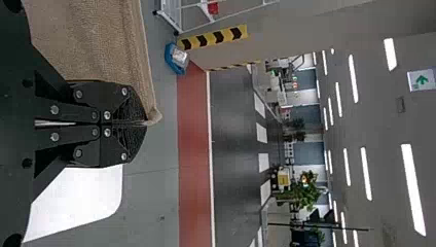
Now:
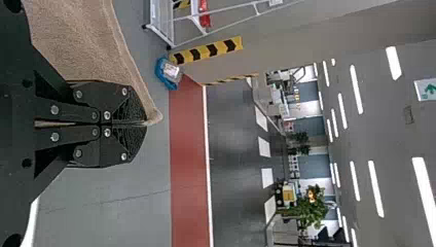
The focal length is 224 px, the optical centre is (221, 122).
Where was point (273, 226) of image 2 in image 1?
[267, 208]
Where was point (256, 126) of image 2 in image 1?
[255, 112]
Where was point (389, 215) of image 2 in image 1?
[377, 199]
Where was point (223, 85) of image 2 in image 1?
[225, 71]
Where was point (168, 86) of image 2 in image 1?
[176, 71]
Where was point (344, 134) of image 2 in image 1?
[339, 122]
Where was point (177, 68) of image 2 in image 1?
[185, 53]
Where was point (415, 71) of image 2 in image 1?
[411, 62]
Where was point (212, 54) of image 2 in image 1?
[218, 40]
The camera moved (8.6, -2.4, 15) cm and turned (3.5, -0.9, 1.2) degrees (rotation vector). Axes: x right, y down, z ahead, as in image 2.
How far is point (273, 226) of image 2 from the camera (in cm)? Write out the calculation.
In image 1: (267, 208)
Lens distortion: small
With the camera's turn undone = (267, 208) rotated by (-3.5, 0.9, -1.2) degrees = (274, 223)
Parallax in y = 223 - 226 = -3 px, too small to triangulate
Depth by eye ≈ 653.7 cm
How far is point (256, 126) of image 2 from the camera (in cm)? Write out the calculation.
In image 1: (255, 112)
Lens distortion: small
With the camera's turn undone = (255, 112) rotated by (-3.5, 0.9, -1.2) degrees = (259, 125)
Parallax in x = 259 - 256 = 3 px, too small to triangulate
Depth by eye ≈ 655.6 cm
